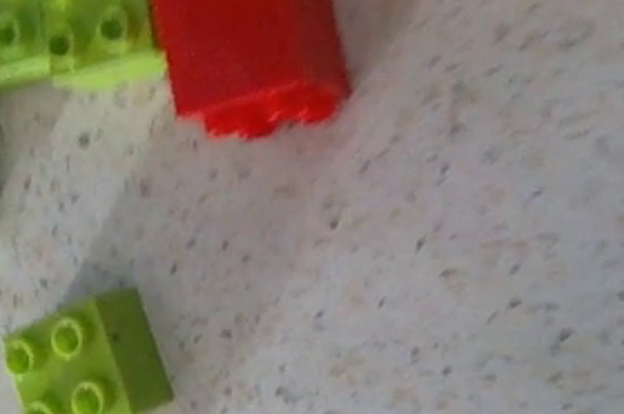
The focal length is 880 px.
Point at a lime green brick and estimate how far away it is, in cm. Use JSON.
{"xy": [88, 366], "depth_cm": 21.5}
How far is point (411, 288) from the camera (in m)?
0.204
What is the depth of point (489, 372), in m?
0.197
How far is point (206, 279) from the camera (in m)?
0.224
